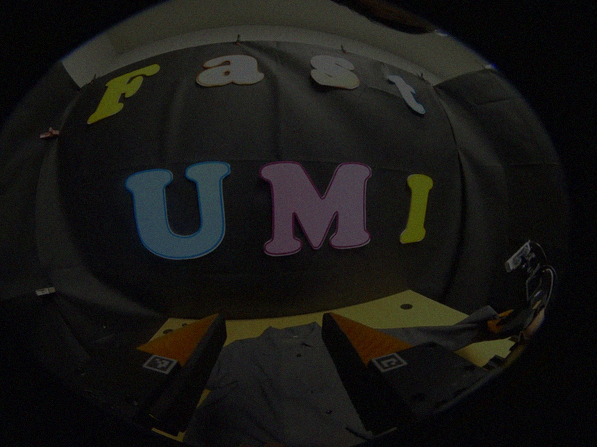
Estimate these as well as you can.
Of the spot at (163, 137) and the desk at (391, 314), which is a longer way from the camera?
the desk at (391, 314)
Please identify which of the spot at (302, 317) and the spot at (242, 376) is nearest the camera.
the spot at (242, 376)
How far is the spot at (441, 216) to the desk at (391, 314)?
0.509 meters
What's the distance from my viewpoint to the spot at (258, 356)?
0.441 meters
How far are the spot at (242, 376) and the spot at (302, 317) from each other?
0.375 meters
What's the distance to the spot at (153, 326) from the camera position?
0.550 meters
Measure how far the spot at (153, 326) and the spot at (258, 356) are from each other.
0.492 meters
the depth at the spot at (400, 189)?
0.643 meters
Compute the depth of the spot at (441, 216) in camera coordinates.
0.717 meters
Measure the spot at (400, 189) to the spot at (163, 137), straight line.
0.805 meters
